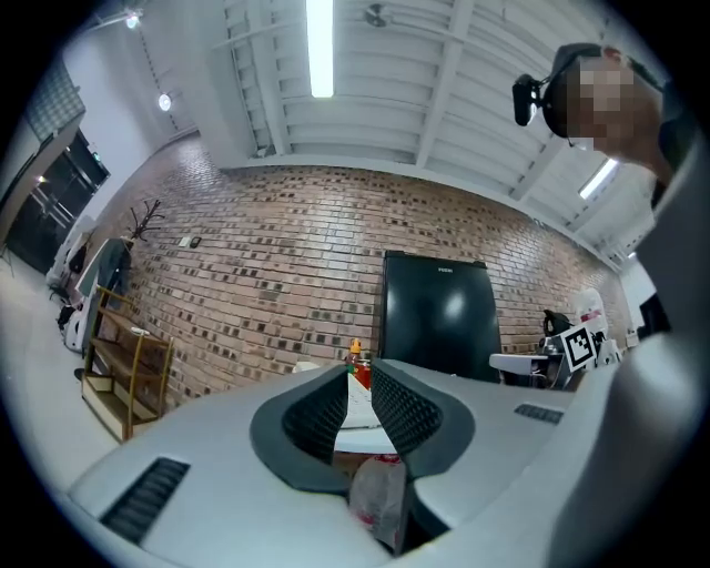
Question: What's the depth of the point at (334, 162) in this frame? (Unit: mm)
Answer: 1466 millimetres

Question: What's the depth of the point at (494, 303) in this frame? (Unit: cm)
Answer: 50.3 centimetres

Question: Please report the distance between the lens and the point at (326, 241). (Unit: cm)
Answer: 105.6 centimetres

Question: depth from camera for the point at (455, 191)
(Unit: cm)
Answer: 142.2 centimetres

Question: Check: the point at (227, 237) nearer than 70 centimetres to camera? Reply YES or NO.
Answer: NO

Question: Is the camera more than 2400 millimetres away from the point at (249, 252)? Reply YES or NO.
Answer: NO

